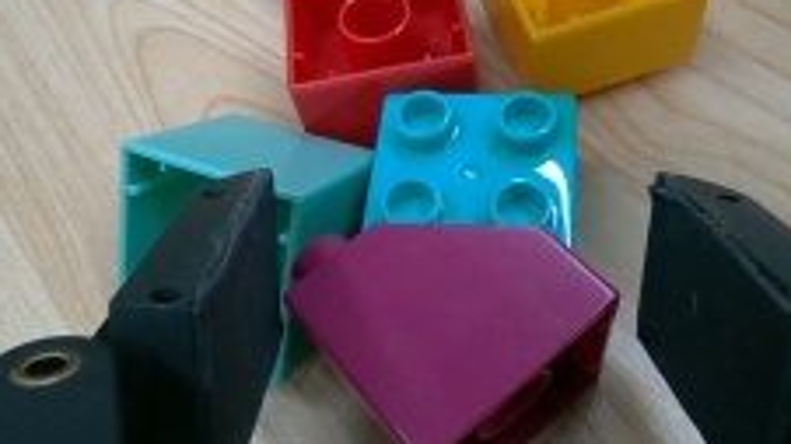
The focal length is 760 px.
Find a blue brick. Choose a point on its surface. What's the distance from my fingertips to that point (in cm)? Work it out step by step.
Where the fingertips would meet: at (460, 264), depth ≈ 11.2 cm
Blue brick: at (474, 162), depth ≈ 11.7 cm
Forward = object depth - fingertip depth = 11.7 - 11.2 = 0.5 cm
Right of the fingertips ≈ 0.3 cm
Down from the fingertips ≈ -1.5 cm
Total distance = √(forward² + right² + down²) = √(0.5² + 0.3² + (-1.5)²) = 1.6 cm
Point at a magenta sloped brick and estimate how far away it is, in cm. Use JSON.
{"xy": [456, 347], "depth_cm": 9.1}
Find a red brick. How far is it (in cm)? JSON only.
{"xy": [383, 33], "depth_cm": 14.0}
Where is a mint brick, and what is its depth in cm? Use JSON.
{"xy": [267, 152], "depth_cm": 12.2}
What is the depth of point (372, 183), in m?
0.12
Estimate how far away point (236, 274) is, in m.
0.08
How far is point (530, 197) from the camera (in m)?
0.11
